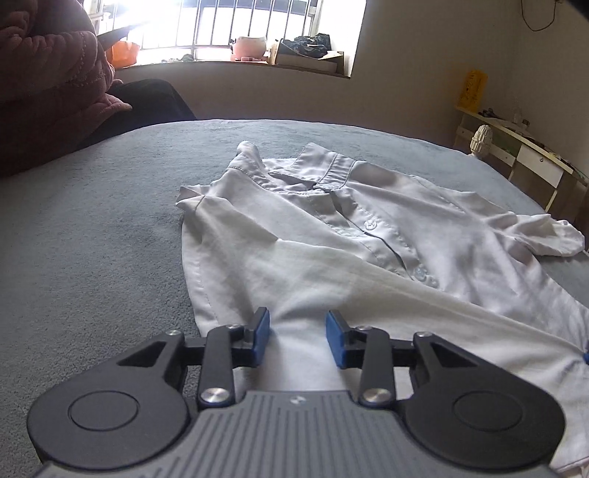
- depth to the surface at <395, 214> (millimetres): 286
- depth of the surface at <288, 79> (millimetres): 1155
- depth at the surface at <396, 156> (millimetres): 513
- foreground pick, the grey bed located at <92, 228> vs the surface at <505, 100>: grey bed located at <92, 228>
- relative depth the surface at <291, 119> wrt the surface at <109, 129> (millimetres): 786
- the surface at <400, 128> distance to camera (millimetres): 1361
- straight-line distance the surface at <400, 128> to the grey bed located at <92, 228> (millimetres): 1551
